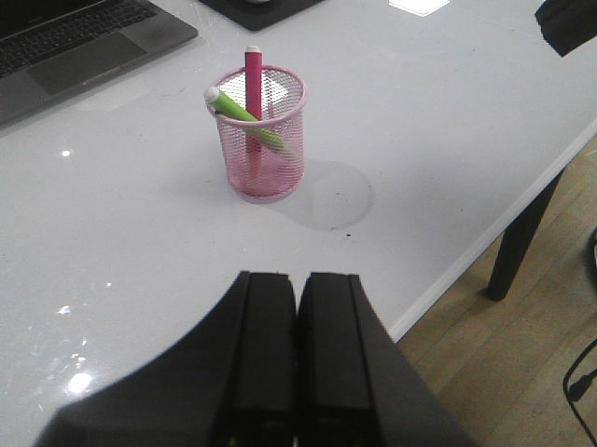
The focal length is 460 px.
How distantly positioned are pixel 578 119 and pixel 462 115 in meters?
0.124

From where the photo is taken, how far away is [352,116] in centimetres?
53.1

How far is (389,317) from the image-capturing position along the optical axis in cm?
36.4

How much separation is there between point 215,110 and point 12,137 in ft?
0.975

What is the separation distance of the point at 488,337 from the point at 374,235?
90.4 centimetres

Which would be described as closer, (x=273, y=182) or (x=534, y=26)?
(x=273, y=182)

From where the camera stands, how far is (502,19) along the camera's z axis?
660 millimetres

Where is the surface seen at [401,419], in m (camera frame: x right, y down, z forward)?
(0.015, 0.032, 0.067)

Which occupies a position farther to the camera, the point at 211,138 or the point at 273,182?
the point at 211,138

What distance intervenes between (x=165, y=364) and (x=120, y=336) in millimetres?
320

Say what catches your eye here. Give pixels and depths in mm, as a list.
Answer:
- green marker (235, 108): 388 mm
- holder (263, 136): 389 mm
- magenta marker (253, 80): 422 mm

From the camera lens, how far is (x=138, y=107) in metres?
0.560

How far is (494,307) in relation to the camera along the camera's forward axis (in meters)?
1.214

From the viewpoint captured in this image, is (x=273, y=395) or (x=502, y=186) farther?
(x=502, y=186)

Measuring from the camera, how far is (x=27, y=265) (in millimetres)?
411

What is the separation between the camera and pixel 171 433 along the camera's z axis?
59 mm

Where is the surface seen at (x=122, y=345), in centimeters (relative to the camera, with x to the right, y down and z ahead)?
(-13.7, 11.1, 35.8)

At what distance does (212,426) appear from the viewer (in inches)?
2.42
